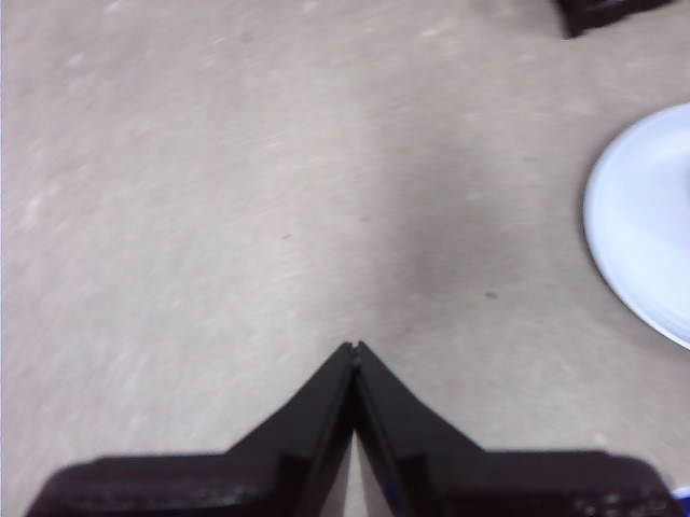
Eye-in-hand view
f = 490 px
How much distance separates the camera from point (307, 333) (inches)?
15.6 inches
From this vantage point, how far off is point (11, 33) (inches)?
24.7 inches
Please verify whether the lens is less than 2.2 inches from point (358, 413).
no
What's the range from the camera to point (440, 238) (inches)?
15.7 inches
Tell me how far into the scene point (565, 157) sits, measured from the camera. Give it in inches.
15.8 inches
